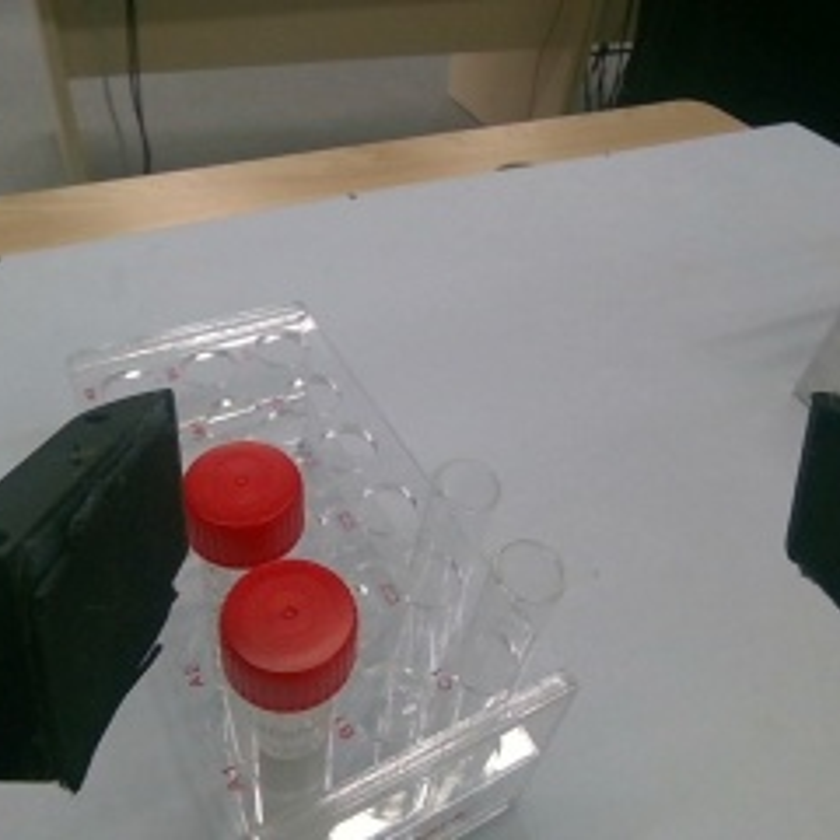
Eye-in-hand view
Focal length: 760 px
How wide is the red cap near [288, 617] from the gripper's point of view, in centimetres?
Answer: Close to 1.9 cm.
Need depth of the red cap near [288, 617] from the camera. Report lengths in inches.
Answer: Roughly 4.5 in.
